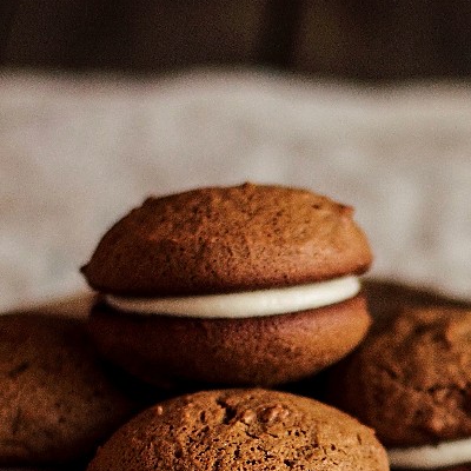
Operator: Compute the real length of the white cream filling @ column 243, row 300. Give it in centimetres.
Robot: 6
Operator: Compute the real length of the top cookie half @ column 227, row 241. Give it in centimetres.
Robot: 7
